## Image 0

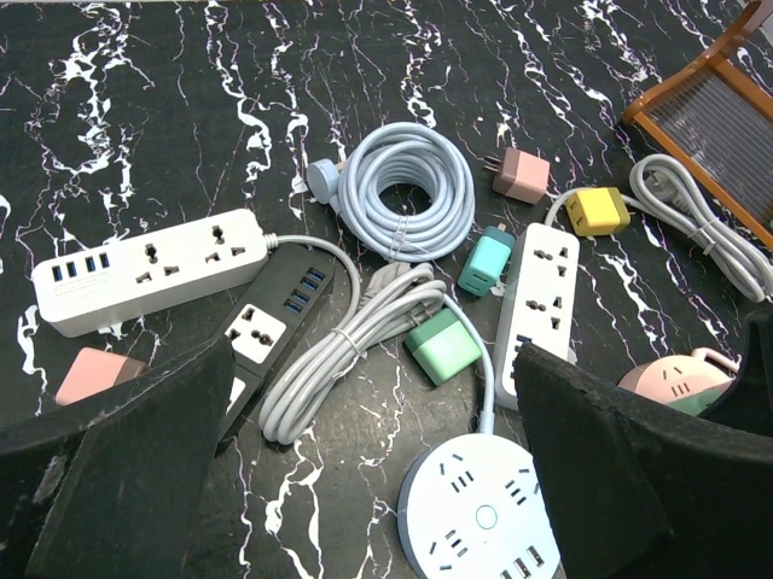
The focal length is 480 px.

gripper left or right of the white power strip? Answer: right
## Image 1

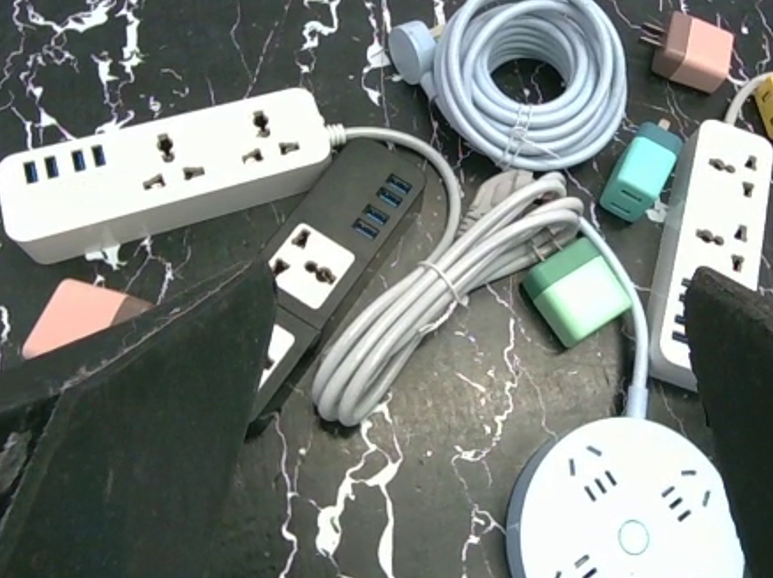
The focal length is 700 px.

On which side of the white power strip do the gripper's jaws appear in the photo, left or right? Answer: right
